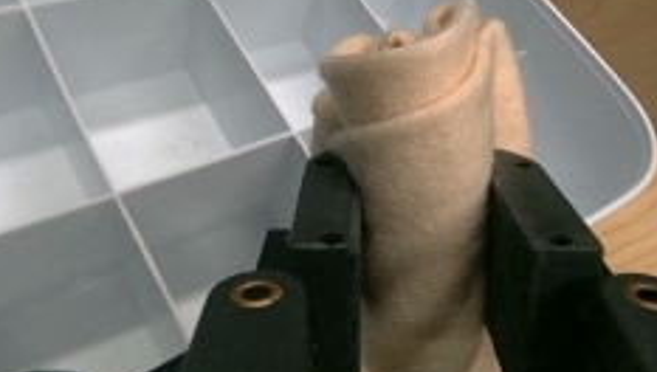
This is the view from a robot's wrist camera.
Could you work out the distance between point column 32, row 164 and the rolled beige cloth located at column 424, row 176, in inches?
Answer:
About 7.8 inches
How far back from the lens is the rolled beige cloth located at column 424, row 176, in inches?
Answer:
About 3.3 inches
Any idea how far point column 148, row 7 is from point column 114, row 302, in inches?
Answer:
About 4.4 inches
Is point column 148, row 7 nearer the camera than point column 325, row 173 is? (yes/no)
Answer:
No
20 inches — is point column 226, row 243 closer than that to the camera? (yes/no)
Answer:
Yes
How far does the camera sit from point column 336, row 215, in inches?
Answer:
About 3.2 inches
